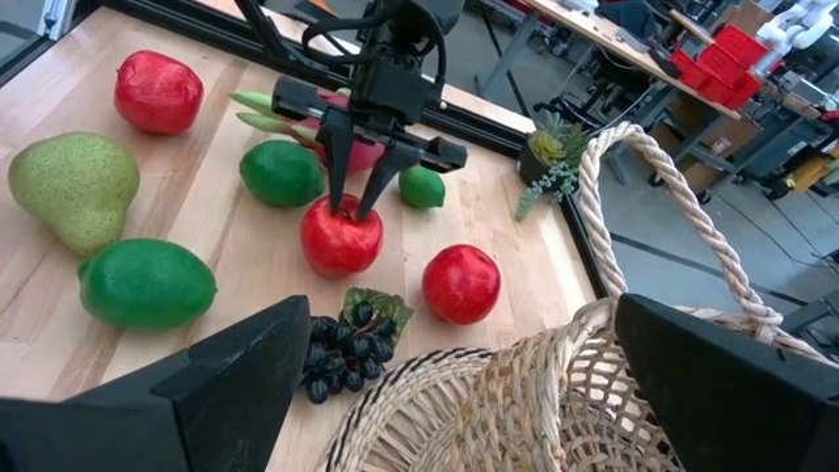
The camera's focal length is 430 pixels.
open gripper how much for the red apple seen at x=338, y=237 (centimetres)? 7.4 cm
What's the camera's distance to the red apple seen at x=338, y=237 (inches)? 14.9 in
